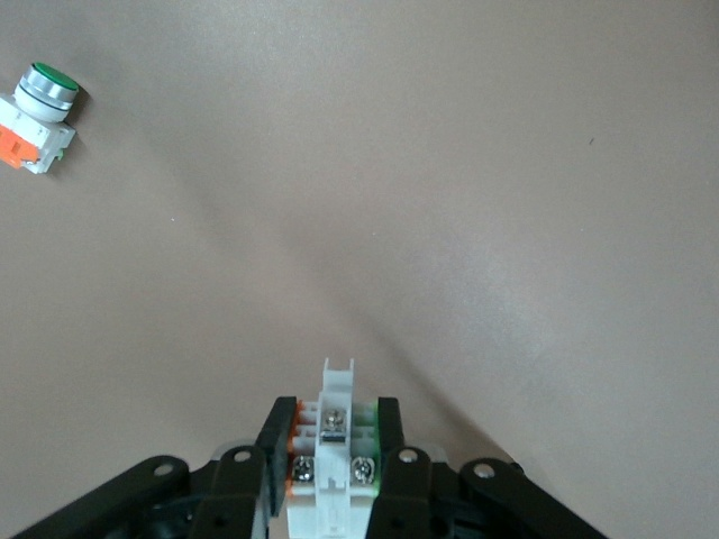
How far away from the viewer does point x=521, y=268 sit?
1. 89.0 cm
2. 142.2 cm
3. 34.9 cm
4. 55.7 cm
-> 3
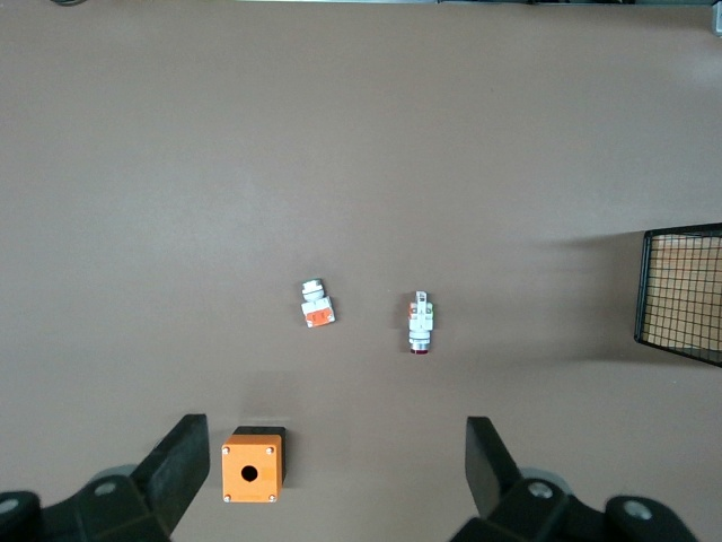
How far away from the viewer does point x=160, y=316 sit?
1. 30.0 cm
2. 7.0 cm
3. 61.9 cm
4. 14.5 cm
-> 3
